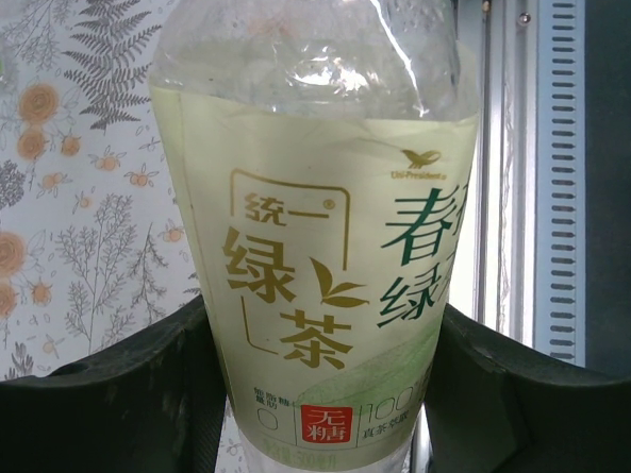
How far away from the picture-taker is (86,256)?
1.237 ft

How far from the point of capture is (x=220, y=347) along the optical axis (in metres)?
0.100

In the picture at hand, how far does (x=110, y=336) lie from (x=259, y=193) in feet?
1.172

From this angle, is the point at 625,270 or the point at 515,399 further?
the point at 625,270

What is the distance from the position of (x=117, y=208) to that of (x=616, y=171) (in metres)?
0.439

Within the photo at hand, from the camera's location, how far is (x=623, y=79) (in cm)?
35.8

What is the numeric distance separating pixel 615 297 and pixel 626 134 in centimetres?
14.0

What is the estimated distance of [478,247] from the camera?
349 millimetres

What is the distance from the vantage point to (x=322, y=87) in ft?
0.200

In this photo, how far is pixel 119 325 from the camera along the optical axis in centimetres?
36.6

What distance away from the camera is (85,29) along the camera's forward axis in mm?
410

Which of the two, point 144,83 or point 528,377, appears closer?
point 528,377

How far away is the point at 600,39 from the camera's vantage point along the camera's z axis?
0.365 m

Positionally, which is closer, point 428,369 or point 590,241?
point 428,369

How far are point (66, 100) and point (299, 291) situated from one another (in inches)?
16.79

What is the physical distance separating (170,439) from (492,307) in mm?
310

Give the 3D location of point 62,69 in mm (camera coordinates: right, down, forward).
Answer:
(-247, -163, 406)

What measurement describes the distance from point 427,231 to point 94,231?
38.2 centimetres

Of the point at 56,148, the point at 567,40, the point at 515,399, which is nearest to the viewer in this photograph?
the point at 515,399

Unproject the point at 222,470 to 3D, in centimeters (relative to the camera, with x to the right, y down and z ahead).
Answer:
(-7.6, 19.4, 34.1)

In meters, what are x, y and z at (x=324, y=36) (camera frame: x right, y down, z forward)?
(0.001, -0.031, 0.064)

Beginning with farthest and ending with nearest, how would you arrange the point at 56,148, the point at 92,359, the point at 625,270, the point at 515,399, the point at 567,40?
the point at 56,148 → the point at 567,40 → the point at 625,270 → the point at 92,359 → the point at 515,399

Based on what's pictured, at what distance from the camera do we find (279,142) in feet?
0.200
